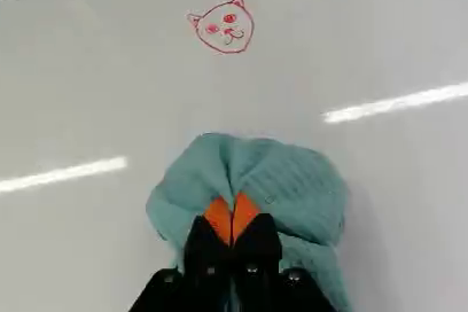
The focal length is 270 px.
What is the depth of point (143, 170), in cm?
30.4
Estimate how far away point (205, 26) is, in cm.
35.7
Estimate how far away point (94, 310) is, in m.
0.264
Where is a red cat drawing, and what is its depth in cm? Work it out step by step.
Location: (224, 24)
Opposite edges: (199, 39), (252, 19)
Apparent size = sqrt((252 - 199)^2 + (39 - 19)^2) = 57 px
Physical size ≈ 7.2 cm
Depth = focal length * physical size / apparent size = 270 * 7.2 / 57 = 34.1 cm
